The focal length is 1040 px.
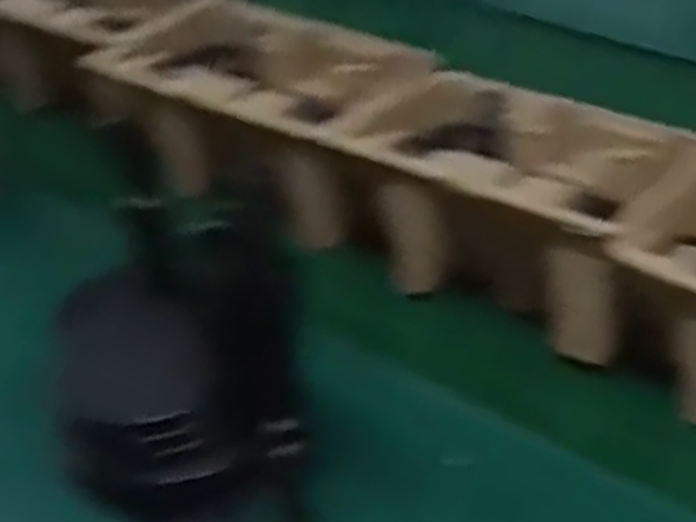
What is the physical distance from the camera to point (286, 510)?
535 millimetres

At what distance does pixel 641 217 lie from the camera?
0.60 meters

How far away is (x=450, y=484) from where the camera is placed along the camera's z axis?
21.11 inches

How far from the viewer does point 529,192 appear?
2.018 feet

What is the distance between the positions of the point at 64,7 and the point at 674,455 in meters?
0.64

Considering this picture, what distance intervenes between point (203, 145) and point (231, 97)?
0.07 m

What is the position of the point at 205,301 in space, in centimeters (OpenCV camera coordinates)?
(-7.4, 2.2, 55.2)

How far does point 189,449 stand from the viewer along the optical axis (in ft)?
1.81

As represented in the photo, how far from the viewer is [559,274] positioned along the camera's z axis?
61.8 cm

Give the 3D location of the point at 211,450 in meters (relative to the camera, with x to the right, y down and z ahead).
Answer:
(-0.071, 0.101, 0.555)

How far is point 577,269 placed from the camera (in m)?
0.61

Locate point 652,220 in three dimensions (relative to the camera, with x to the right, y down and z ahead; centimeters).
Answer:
(17.9, -2.4, 60.3)

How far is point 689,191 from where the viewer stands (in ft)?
2.02

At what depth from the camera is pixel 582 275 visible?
0.61 meters
